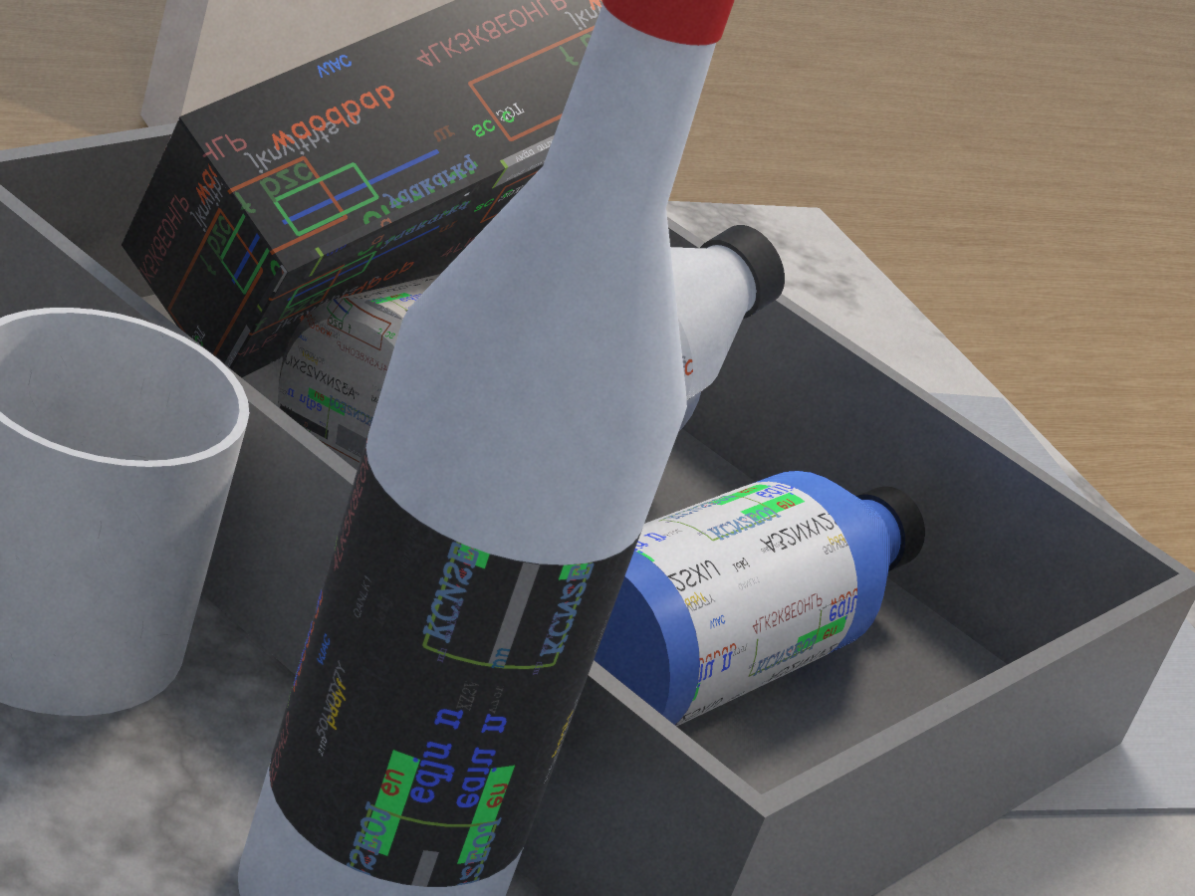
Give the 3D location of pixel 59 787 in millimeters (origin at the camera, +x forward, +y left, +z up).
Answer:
(743, 157, -99)

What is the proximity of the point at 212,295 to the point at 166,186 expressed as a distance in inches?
1.56

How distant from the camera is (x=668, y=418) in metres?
0.64

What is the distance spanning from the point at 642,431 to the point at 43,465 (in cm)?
19.4

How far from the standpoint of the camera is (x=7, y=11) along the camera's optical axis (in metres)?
2.98

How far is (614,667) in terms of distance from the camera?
807 mm

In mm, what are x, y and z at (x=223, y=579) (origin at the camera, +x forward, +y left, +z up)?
(830, 122, -43)

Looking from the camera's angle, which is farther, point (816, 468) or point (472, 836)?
point (816, 468)

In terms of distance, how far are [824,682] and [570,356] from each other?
31.4cm

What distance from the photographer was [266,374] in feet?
3.16

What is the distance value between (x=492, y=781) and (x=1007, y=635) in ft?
1.05

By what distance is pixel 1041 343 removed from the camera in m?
3.06

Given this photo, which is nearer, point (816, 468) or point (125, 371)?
point (125, 371)

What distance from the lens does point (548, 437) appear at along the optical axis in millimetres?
619

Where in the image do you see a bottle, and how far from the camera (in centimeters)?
(753,587), 82.6 centimeters

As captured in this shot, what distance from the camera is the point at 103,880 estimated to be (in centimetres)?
71.6

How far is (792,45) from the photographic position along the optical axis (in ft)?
12.03

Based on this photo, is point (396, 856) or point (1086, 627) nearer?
point (396, 856)
